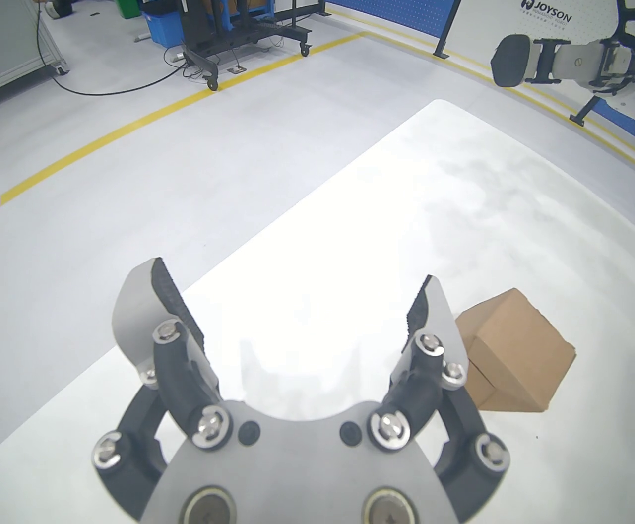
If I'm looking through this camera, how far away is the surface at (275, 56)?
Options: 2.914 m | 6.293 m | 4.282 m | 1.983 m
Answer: 1.983 m
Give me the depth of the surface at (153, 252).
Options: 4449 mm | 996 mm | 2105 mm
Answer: 996 mm
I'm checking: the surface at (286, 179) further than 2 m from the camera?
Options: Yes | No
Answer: No
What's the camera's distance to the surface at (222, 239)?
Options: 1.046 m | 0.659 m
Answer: 1.046 m
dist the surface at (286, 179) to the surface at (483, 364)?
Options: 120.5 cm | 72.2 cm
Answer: 120.5 cm
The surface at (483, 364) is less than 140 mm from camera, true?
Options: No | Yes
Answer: No
